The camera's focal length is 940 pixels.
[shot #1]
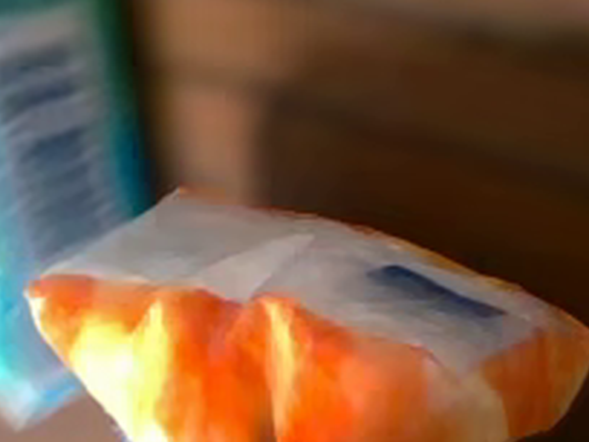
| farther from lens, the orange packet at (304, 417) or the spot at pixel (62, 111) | the spot at pixel (62, 111) |
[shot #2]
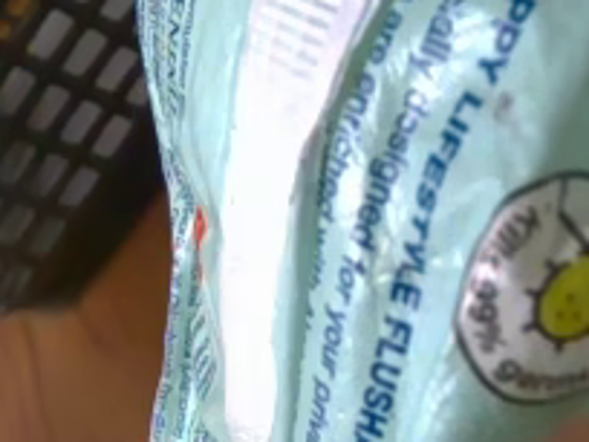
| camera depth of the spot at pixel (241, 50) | 74 mm |
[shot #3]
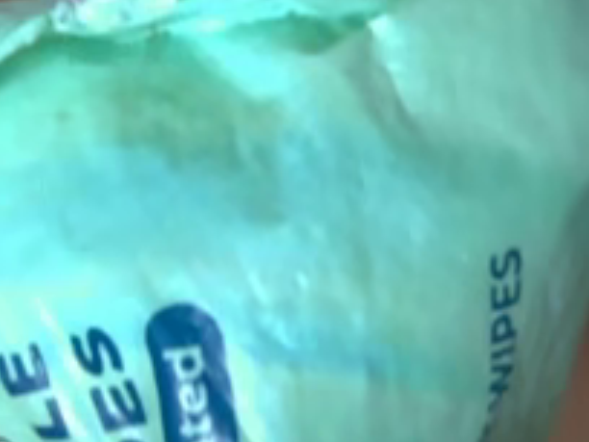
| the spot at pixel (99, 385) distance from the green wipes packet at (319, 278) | 17 mm |
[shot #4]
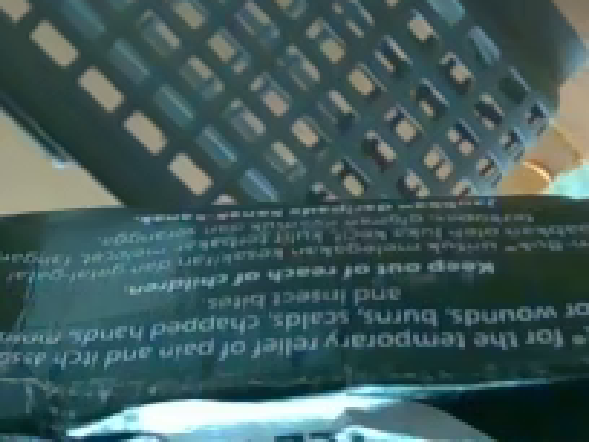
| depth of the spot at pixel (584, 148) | 945 mm |
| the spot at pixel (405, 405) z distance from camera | 71 mm |
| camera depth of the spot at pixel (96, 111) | 541 mm |
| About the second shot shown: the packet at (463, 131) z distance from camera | 59 mm |
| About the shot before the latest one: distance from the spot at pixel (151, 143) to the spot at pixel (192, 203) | 6 mm |
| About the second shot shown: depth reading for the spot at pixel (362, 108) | 64 mm |
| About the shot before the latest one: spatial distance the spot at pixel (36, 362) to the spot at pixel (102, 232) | 10 mm |
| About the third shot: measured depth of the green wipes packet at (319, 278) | 64 mm |
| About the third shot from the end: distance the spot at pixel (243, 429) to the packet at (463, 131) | 29 mm |
